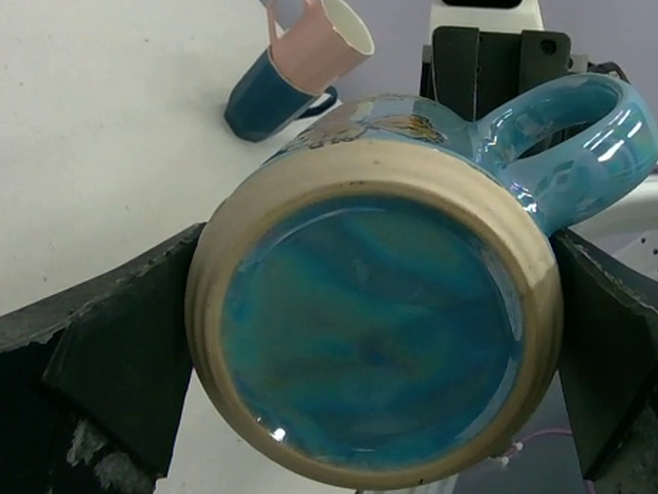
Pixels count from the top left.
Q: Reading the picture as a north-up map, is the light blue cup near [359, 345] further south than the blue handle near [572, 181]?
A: yes
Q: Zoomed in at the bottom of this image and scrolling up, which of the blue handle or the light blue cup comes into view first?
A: the light blue cup
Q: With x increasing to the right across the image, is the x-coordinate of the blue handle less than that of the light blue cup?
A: no
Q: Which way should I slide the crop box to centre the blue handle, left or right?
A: right
